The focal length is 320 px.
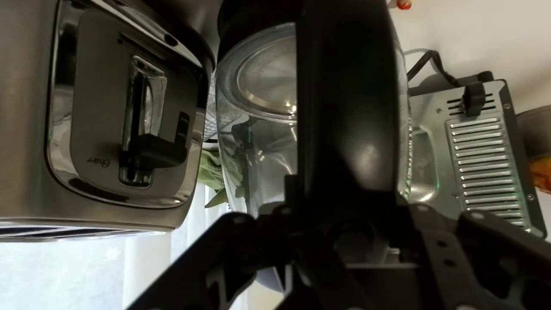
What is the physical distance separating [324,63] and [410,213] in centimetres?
6.6

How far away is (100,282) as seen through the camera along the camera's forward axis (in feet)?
1.948

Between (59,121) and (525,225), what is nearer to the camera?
(59,121)

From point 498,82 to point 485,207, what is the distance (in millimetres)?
142

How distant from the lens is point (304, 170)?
0.387 ft

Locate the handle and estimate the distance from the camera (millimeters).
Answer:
(349, 108), 112 millimeters

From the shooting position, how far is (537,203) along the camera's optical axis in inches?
12.46

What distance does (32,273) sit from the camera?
0.517m

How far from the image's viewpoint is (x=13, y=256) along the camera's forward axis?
50.3 centimetres

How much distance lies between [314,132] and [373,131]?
2.1 cm

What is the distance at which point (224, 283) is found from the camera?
101 mm

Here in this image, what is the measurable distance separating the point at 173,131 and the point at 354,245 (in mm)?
176

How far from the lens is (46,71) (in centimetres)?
17.5

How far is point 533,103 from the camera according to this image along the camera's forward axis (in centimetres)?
45.4

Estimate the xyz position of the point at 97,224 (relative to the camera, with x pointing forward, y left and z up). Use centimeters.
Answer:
(19.6, 11.2, -4.2)

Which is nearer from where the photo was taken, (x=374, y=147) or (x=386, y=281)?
(x=386, y=281)

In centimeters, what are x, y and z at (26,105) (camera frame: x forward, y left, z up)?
(16.9, 13.4, 2.8)

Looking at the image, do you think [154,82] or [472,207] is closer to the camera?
[154,82]
